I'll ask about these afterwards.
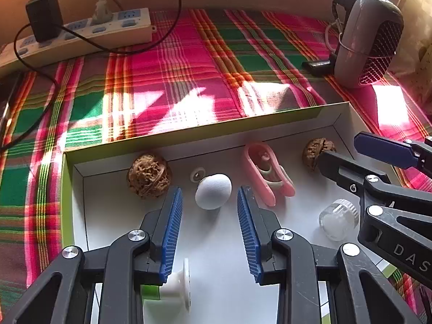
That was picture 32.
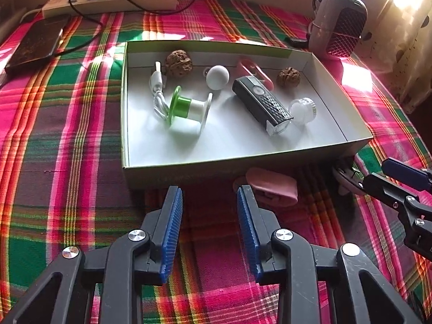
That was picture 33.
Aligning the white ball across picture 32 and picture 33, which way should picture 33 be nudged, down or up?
down
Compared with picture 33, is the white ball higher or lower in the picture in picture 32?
lower
